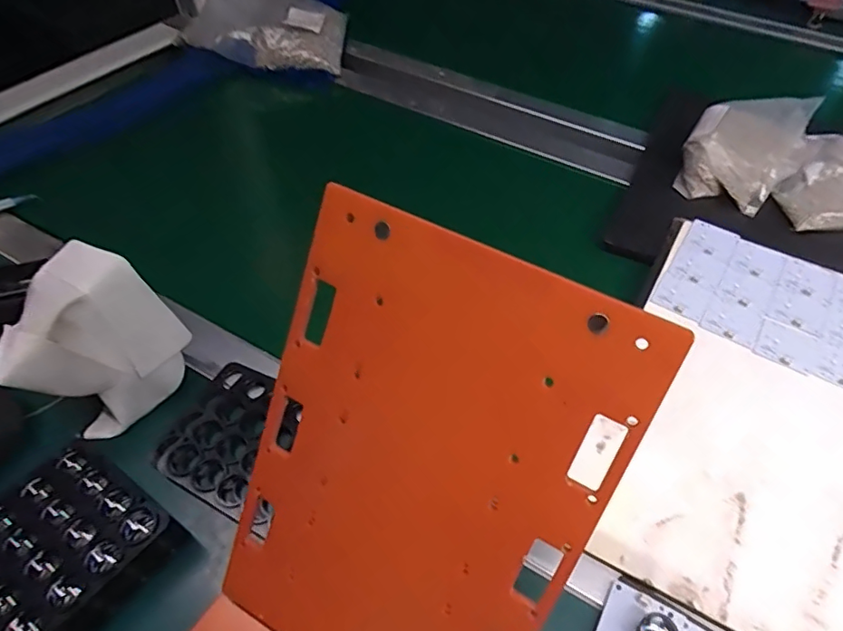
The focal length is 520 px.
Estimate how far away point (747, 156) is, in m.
0.58
